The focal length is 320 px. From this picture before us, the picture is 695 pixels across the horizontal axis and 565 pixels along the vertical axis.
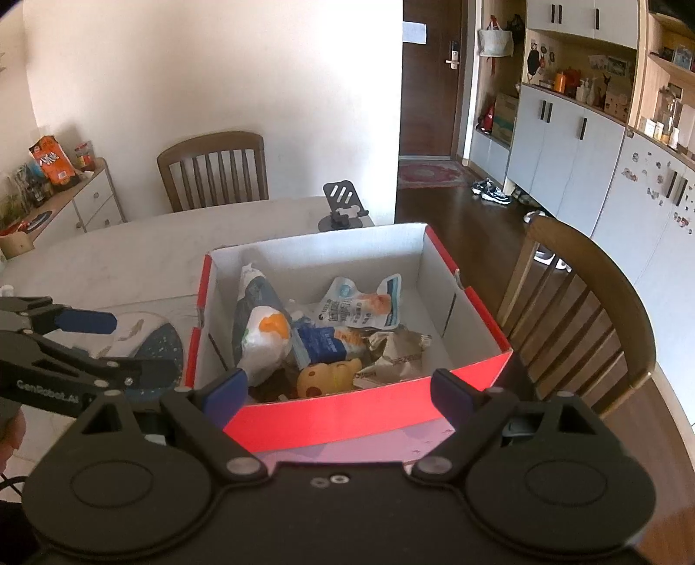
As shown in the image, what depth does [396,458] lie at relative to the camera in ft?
0.952

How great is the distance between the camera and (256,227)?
1.973 feet

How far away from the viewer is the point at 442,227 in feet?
6.524

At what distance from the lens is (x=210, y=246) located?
56.3 centimetres

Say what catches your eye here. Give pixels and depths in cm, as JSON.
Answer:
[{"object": "yellow toy", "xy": [326, 376], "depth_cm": 28.4}, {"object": "red box", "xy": [348, 417], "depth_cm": 25.9}]

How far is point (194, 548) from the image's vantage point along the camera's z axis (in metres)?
0.034

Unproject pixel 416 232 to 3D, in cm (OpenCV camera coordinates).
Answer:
(9.6, -8.3, 39.8)

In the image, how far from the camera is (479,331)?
0.970ft

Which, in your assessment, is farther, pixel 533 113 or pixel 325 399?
pixel 533 113

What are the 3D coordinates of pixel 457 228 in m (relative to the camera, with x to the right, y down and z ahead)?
(0.761, -0.450, 1.985)

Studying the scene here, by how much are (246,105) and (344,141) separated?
421 mm

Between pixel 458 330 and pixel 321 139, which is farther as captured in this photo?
pixel 321 139

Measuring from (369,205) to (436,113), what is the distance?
6.115ft

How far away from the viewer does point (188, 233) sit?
599 mm

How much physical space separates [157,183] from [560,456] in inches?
59.35

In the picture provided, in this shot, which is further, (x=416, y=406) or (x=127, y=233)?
(x=127, y=233)

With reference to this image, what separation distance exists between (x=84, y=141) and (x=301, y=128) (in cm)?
97.1

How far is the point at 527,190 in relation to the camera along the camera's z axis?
78.38 inches
